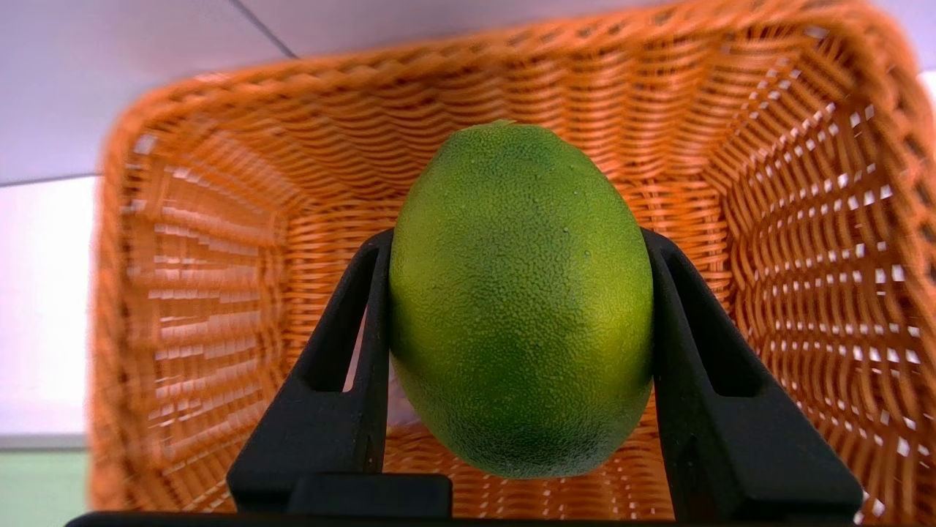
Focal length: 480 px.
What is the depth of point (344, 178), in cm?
24.1
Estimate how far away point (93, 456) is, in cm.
17.7
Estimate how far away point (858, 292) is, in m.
0.164
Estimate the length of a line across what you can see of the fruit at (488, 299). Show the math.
Actual span ≈ 6.0 cm
Endpoints: (390, 299), (651, 299)
Span in pixels = 651 - 390 = 261 px
